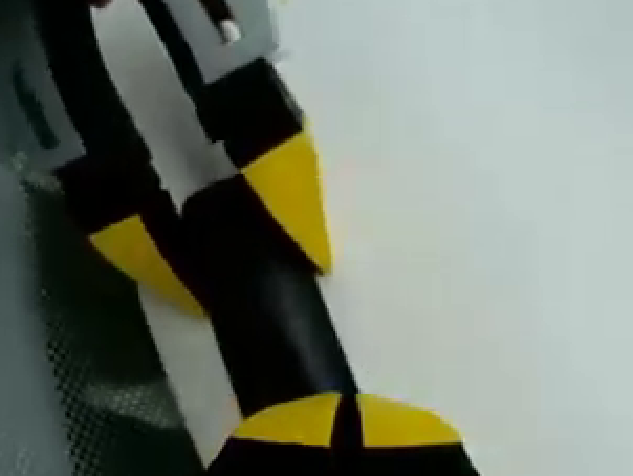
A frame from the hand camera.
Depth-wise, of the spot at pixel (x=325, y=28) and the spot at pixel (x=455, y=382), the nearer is the spot at pixel (x=455, y=382).
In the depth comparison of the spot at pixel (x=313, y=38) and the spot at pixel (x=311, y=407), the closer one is the spot at pixel (x=311, y=407).
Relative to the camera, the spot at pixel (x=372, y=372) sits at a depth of 146 mm.
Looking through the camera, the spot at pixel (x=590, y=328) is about 128 mm away.
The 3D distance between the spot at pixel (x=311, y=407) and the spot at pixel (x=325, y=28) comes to 155 mm.
